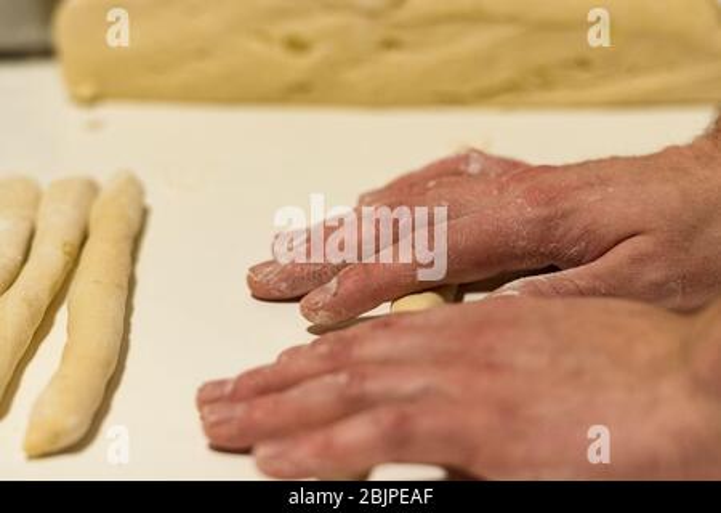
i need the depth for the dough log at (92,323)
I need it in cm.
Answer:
About 65 centimetres from the camera.
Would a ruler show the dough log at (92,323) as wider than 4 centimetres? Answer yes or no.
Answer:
no
